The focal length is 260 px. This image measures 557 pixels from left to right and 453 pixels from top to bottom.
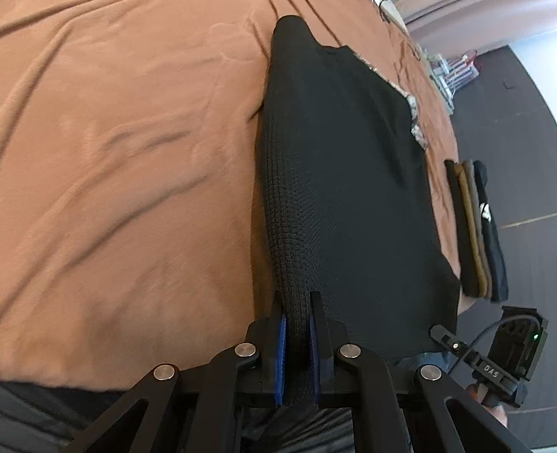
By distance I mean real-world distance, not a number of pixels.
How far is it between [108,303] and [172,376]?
0.181 feet

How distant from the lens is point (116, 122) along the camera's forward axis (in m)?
0.112

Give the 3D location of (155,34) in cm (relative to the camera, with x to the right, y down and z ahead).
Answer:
(-9.0, -13.6, 13.4)

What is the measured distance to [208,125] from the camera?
0.491 feet

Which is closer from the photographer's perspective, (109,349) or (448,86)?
(109,349)

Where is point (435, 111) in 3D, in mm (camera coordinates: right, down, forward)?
(450, -338, 606)

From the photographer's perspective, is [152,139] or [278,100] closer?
[152,139]

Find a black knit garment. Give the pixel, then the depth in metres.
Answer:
[336,173], 0.196 metres

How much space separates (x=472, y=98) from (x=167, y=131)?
197.5 cm

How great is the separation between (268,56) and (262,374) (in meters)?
0.244

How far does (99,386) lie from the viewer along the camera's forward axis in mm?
79

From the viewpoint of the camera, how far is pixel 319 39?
0.947 feet

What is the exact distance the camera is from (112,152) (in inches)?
4.25

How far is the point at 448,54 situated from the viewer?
1.223 m

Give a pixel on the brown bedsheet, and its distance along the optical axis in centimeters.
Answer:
(101, 148), 10.4 centimeters

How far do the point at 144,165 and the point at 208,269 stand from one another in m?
0.063

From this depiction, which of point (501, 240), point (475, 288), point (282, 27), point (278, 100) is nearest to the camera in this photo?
point (278, 100)

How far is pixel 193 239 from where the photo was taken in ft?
0.424

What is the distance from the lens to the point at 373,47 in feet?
1.377
